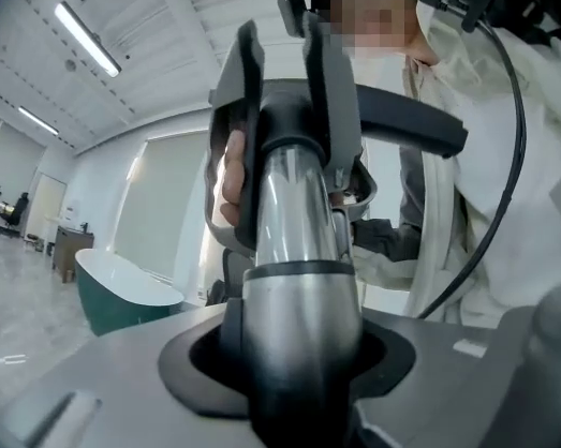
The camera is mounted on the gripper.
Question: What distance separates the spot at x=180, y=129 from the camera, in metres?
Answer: 2.039 m.

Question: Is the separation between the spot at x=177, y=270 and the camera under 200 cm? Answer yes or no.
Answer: Yes.

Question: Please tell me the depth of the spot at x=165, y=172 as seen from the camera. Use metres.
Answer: 2.006 m.

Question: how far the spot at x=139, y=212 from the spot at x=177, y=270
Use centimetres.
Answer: 122.9 cm.

